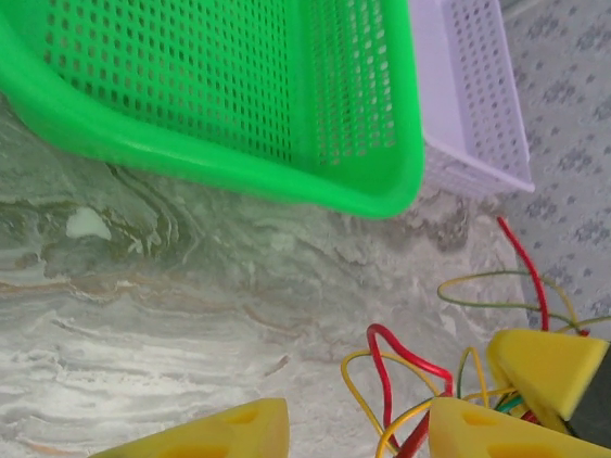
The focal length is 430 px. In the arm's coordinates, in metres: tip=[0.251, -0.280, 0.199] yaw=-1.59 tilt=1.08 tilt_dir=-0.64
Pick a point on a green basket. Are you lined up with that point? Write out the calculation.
Green basket: pixel (283, 100)
Spot straight below the gripper: (87, 417)
Offset right in the image ~ 0.093 m
Offset up in the image ~ 0.246 m
Image right, in the arm's axes = (cos(yaw), sin(yaw)) = (cos(-1.59), sin(-1.59)) = (-0.019, -1.000)
Image up, in the arm's axes = (-sin(yaw), cos(yaw)) = (1.000, -0.019)
Move = offset right * image right + offset up * image up = 0.093 * (-0.019, -1.000) + 0.246 * (1.000, -0.019) = (0.244, -0.098) m
Target = tip + move = (0.251, -0.280) + (0.244, -0.098) = (0.495, -0.378) m
Length of the move = sqrt(0.244**2 + (-0.098)**2) = 0.263 m
Lined up (within 0.02 m)? 0.263 >= 0.02, so no
